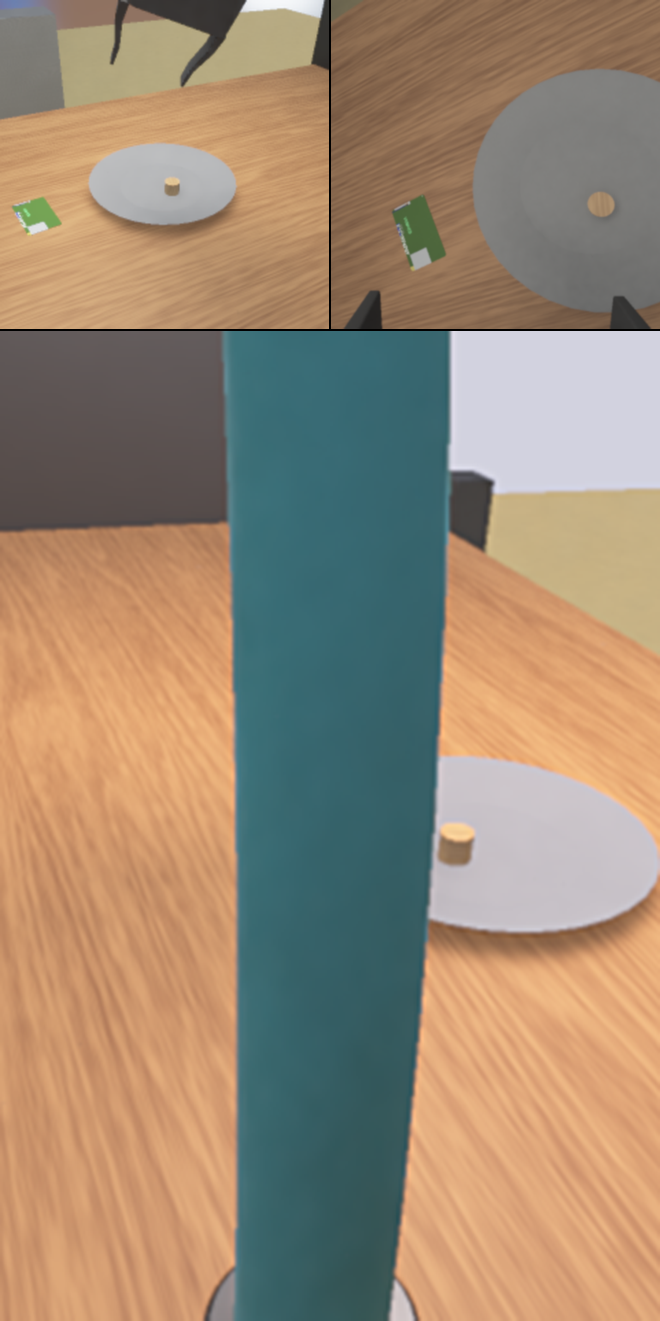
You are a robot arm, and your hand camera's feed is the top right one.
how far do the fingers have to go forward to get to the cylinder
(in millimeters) 192 millimeters.
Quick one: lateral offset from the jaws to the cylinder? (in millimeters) I'd say 117 millimeters right.
